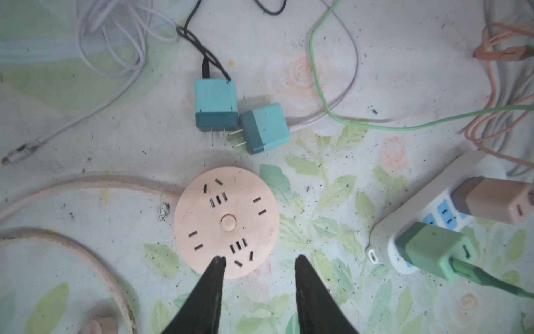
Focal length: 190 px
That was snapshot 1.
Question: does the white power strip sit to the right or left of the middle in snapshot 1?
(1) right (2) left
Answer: 1

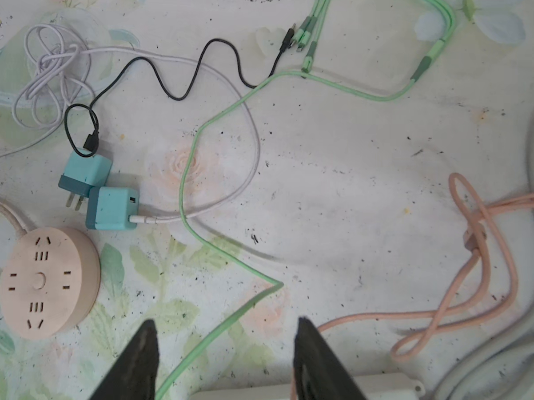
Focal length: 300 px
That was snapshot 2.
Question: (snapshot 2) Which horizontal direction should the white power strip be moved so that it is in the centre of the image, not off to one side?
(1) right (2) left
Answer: 2

